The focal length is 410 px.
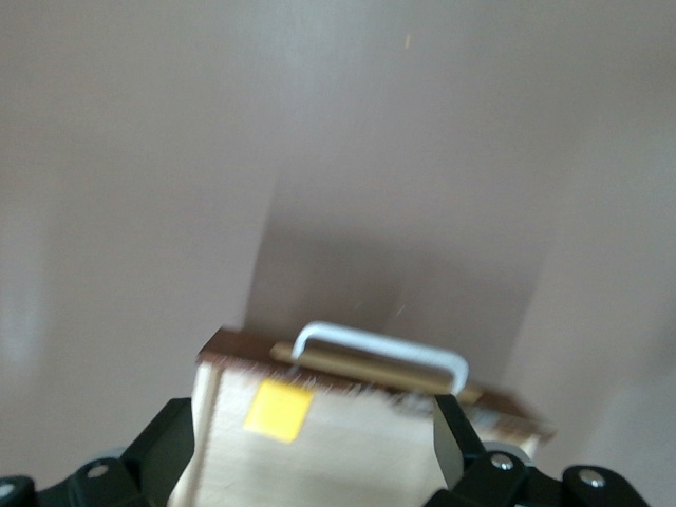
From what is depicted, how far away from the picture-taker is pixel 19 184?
18.67 inches

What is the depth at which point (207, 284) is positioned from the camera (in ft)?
1.660

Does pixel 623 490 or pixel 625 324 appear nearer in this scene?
pixel 623 490

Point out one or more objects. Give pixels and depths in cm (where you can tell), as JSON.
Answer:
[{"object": "block", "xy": [277, 408], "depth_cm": 36.6}, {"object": "handle", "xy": [380, 352]}, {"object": "drawer", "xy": [359, 449], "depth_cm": 43.0}]

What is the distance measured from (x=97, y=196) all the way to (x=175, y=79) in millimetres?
166

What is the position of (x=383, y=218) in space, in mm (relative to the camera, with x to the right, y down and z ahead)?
(52, -44, 492)

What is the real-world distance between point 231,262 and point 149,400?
0.731 feet

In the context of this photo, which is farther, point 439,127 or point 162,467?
point 439,127

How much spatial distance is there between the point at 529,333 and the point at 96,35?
62.2cm

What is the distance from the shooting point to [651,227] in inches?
19.76

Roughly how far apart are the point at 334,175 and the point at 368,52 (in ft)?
0.459

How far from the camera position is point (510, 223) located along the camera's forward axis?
1.629 ft

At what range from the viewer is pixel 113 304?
1.667 ft

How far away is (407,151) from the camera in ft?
1.557

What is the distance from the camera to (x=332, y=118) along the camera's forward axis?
1.525ft

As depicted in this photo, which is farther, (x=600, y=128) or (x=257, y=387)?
(x=600, y=128)

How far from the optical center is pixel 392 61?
1.483 feet

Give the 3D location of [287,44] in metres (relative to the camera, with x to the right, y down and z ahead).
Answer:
(-0.058, -0.231, 0.446)
